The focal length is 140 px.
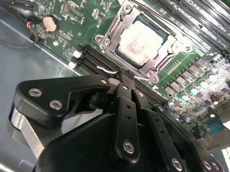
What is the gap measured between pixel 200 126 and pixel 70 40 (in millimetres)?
232

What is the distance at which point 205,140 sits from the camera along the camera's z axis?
19.7 cm

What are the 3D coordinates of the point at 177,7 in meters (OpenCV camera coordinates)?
(0.064, -0.080, 0.143)

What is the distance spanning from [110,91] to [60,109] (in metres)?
0.05

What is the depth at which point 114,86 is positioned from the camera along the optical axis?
0.12 m

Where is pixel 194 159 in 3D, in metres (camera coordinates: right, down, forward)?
(0.046, 0.043, 0.080)

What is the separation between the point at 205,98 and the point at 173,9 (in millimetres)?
123

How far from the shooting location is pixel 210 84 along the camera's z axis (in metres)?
0.18

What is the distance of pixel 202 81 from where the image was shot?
17.1 cm

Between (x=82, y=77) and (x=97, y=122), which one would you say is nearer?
(x=97, y=122)

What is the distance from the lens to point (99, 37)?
0.18 metres

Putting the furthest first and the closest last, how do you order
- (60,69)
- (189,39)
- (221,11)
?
(60,69) > (189,39) > (221,11)

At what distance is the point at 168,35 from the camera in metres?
0.16

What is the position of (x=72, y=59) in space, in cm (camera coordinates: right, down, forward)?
(-5.7, -3.5, 19.6)

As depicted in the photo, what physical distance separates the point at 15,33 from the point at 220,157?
0.33m

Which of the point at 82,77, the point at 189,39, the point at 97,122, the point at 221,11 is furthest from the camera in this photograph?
the point at 189,39

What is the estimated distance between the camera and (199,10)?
0.14 metres

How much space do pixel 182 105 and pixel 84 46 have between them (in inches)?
6.33

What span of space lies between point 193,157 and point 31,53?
21.8cm

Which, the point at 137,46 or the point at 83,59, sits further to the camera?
the point at 83,59

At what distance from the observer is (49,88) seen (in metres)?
0.08

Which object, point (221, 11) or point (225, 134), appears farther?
point (225, 134)

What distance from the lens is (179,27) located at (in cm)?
15.3
